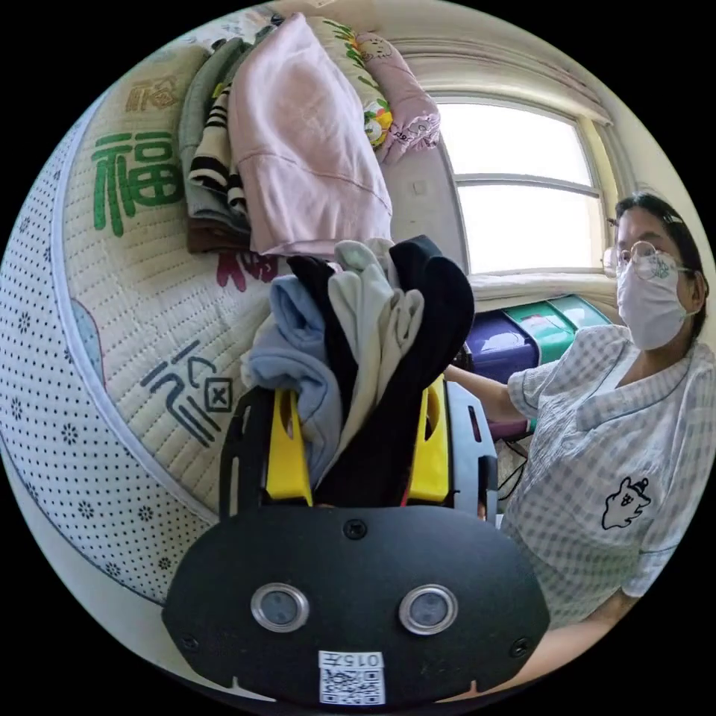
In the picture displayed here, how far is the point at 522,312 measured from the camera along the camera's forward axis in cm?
102.4

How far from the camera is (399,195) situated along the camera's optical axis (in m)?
1.004

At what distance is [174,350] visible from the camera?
11.1cm

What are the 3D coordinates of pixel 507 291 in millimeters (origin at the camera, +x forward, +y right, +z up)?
(1051, 895, 452)

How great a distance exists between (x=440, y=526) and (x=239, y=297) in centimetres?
21.9

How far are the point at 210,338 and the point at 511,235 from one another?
1.779 meters

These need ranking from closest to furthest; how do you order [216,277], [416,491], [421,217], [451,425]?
[416,491] → [451,425] → [216,277] → [421,217]

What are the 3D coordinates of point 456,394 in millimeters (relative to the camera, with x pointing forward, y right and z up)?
(95, 46, -14)

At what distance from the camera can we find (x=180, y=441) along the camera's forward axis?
10.9 centimetres

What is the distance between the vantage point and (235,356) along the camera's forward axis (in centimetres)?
16.8

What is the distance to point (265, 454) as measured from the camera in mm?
71

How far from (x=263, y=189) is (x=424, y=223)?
1.319m

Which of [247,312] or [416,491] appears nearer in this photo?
[416,491]

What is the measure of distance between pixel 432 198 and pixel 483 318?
808mm

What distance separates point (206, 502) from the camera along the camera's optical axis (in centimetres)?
11.3

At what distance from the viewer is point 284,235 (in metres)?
0.128

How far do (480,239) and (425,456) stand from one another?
1.646 meters

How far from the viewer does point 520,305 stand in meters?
1.072

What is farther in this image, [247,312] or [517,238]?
[517,238]

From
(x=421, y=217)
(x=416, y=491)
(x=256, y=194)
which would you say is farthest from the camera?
(x=421, y=217)

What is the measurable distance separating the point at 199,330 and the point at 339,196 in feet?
0.638

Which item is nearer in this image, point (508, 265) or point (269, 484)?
point (269, 484)

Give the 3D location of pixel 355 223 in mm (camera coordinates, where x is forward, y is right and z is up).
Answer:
(224, -8, 175)
